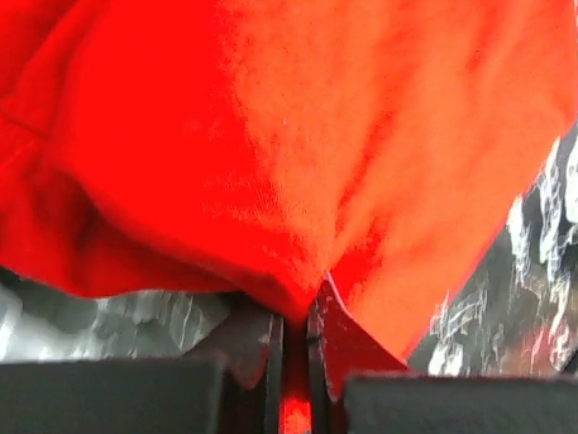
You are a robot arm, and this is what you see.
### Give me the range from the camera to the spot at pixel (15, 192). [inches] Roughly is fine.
roughly 5 in

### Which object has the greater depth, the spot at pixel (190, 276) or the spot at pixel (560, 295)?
the spot at pixel (560, 295)

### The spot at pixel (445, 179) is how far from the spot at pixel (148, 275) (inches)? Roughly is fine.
roughly 6 in

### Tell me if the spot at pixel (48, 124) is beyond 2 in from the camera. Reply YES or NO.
YES

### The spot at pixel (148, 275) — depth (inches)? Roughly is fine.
roughly 5 in

